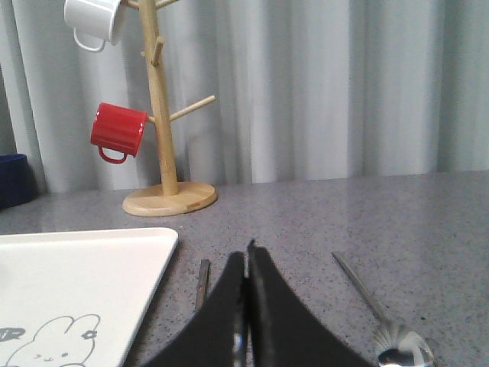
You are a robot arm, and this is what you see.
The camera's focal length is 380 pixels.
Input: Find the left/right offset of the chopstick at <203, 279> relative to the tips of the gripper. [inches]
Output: left 1.7 in
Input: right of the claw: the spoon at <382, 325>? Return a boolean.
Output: true
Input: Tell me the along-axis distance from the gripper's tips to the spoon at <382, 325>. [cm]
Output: 12.6 cm
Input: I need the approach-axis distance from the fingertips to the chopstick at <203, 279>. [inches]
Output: 8.3 in
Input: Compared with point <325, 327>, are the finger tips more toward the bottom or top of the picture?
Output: top
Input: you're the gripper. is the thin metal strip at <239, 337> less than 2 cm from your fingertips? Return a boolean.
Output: false
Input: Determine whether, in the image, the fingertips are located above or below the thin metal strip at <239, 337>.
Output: above
